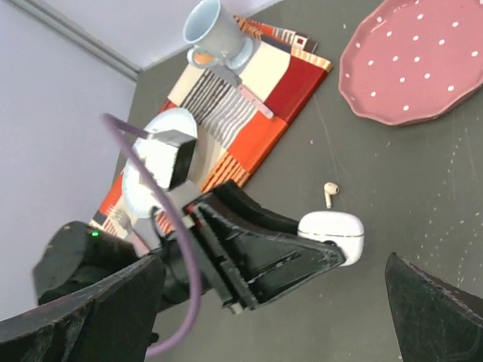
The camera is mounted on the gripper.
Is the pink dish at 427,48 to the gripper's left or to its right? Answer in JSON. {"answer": "right"}
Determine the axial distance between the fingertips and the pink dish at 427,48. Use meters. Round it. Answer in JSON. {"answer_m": 0.36}
